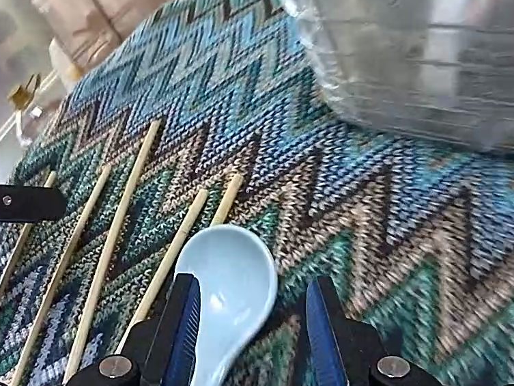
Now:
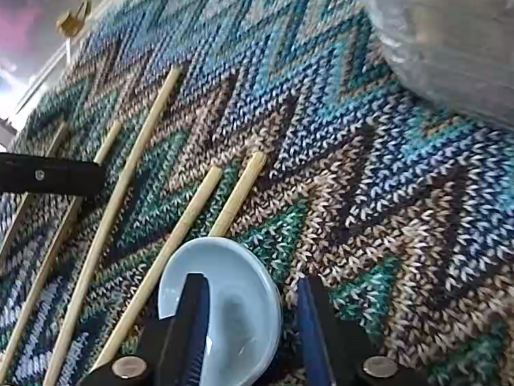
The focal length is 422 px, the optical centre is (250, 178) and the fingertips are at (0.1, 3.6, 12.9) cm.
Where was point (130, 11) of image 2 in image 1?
[105, 77]
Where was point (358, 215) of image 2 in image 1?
[318, 207]
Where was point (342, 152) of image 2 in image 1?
[300, 168]
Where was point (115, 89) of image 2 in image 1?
[99, 142]
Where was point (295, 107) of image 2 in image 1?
[260, 142]
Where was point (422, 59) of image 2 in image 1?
[353, 95]
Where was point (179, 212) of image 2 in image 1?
[176, 226]
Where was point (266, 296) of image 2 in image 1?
[266, 264]
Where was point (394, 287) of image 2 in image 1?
[352, 249]
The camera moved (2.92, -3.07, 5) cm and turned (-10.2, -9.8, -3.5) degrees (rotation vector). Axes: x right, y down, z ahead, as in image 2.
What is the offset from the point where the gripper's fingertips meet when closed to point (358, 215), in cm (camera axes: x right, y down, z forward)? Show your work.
In image 1: (318, 207)
Lens distortion: small
Corrected for the turn = (318, 207) rotated by (10.2, 9.8, 3.5) degrees = (396, 138)
Disparity in y = 138 - 215 = -77 px
Pixels from centre = 138 - 178 = -40 px
Depth = (focal length * move down - pixels from centre * move ahead) / disparity = (422 * (-3.07) - (-40) * 5) / (-77) = (-1295.54 - (-200)) / (-77) = -1095.54 / (-77) = 14.2 cm
Right of the camera = (x - centre x) * depth / focal length = (358 - 250) * 14.2 / 422 = 3.6 cm
Down from the camera = (y - centre y) * depth / focal length = (215 - 178) * 14.2 / 422 = 1.2 cm
From the fingertips = (right, down, depth) - fingertips = (3.6, 1.2, 14.2) - (0.1, 3.6, 12.9) = (3.5, -2.4, 1.3) cm
Is that point where the fingertips would close? no
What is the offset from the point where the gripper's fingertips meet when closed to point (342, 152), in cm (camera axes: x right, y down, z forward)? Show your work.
In image 1: (300, 168)
Lens distortion: small
Corrected for the turn = (300, 168) rotated by (10.2, 9.8, 3.5) degrees = (380, 95)
Disparity in y = 95 - 152 = -57 px
Pixels from centre = 95 - 178 = -83 px
Depth = (focal length * move down - pixels from centre * move ahead) / disparity = (422 * (-3.07) - (-83) * 5) / (-57) = (-1295.54 - (-415)) / (-57) = -880.54 / (-57) = 15.4 cm
Right of the camera = (x - centre x) * depth / focal length = (342 - 250) * 15.4 / 422 = 3.4 cm
Down from the camera = (y - centre y) * depth / focal length = (152 - 178) * 15.4 / 422 = -0.9 cm
From the fingertips = (right, down, depth) - fingertips = (3.4, -0.9, 15.4) - (0.1, 3.6, 12.9) = (3.3, -4.5, 2.5) cm
Is that point where the fingertips would close? no
